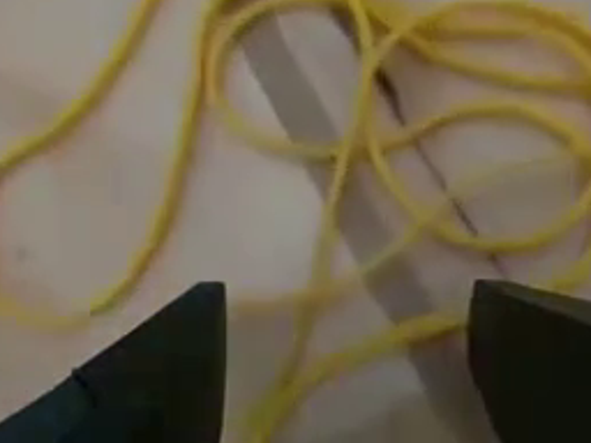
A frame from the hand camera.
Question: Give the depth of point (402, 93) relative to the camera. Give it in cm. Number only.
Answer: 12.3

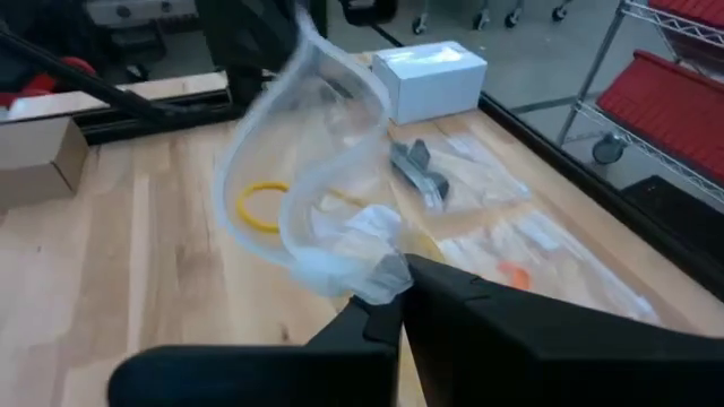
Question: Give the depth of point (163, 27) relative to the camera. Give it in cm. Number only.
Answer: 21.3

